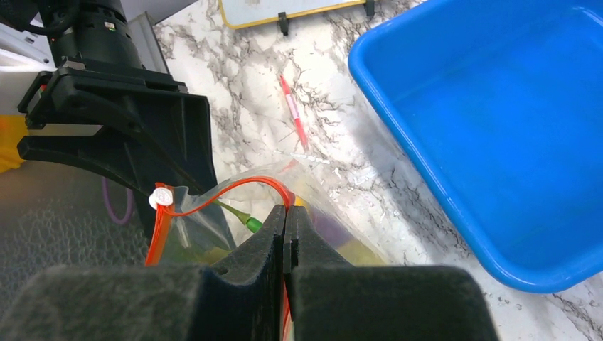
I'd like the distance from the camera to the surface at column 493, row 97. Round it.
Somewhere near 17in.
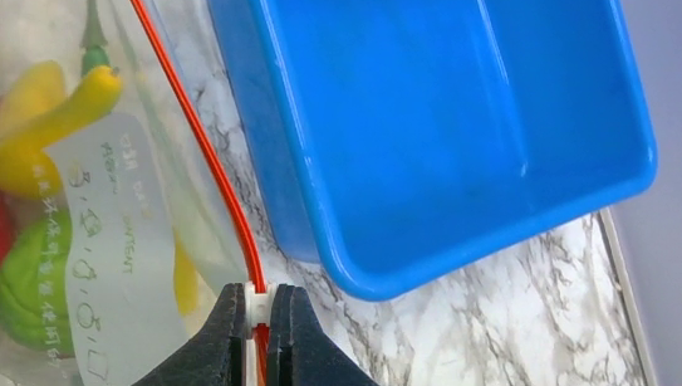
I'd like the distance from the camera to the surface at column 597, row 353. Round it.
Somewhere near 26in.
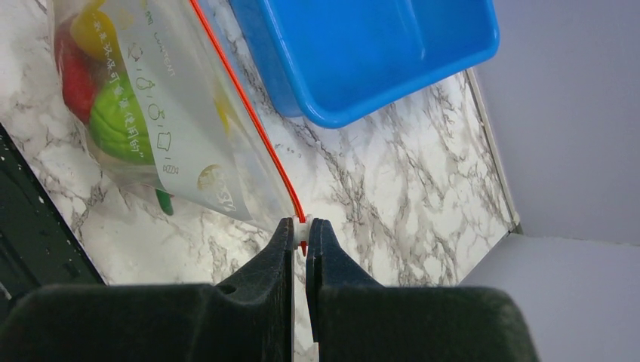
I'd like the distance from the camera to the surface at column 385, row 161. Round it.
Somewhere near 22in.
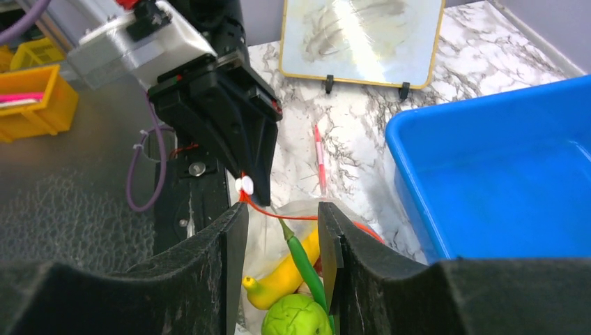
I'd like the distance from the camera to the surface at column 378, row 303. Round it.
Somewhere near 2in.
